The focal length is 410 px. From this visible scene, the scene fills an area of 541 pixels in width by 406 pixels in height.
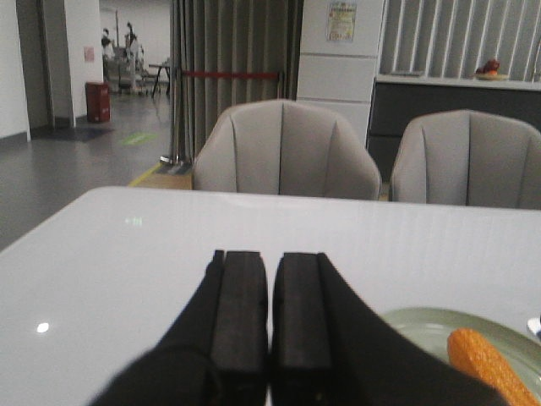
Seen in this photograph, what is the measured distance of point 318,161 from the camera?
1143 millimetres

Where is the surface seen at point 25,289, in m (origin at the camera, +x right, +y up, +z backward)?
(-0.296, -0.127, -0.504)

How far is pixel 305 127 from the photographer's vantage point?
1.16m

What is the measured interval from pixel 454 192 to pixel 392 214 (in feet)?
1.46

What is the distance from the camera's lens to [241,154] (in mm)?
1132

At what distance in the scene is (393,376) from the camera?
63 millimetres

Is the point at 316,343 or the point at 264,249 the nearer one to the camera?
the point at 316,343

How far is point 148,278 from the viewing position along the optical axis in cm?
54.2

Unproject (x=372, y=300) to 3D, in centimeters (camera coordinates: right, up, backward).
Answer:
(12.5, -14.4, -51.5)

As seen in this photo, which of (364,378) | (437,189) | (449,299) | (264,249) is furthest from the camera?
(437,189)

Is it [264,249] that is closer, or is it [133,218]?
[264,249]

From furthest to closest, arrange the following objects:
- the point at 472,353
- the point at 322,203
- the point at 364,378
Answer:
the point at 322,203, the point at 472,353, the point at 364,378

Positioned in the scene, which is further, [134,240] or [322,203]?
[322,203]

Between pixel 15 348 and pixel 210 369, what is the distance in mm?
433

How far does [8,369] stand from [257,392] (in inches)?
16.05

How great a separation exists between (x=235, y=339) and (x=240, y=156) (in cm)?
106.2

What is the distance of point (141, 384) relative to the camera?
6.2 cm

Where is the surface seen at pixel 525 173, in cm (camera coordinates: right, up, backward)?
(68.2, 2.7, -112.2)

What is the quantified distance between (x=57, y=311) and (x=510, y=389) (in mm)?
447

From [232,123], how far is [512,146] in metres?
0.77

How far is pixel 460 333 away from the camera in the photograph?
390 mm

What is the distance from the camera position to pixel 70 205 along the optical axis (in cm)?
75.8

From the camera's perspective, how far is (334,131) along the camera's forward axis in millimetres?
1143
